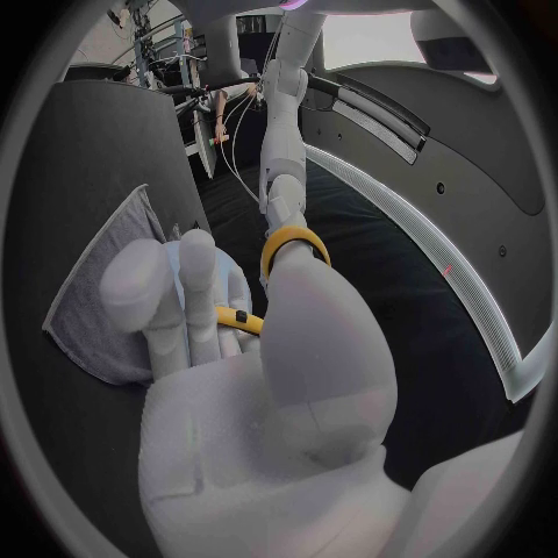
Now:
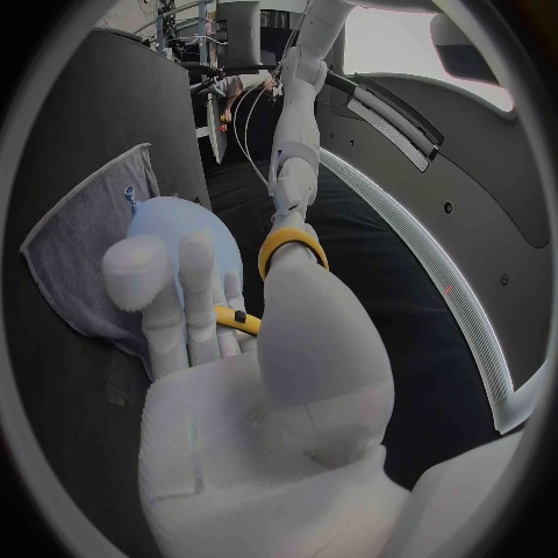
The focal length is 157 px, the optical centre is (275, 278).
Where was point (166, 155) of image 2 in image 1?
[163, 189]
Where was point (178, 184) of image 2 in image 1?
[176, 214]
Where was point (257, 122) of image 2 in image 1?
[244, 130]
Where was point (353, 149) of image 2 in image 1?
[342, 143]
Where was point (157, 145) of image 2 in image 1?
[153, 182]
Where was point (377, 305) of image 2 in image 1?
[379, 295]
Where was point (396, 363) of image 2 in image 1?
[403, 349]
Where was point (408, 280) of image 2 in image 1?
[407, 266]
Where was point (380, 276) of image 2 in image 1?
[380, 266]
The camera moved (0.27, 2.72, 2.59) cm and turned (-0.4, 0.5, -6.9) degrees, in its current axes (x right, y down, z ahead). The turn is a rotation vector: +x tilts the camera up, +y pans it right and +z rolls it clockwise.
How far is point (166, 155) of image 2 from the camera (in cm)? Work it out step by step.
Match in image 1: (163, 189)
Lens distortion: too large to triangulate
Depth ≈ 30.0 cm
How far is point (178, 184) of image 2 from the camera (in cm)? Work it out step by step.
Match in image 1: (176, 214)
Lens distortion: too large to triangulate
Depth ≈ 37.8 cm
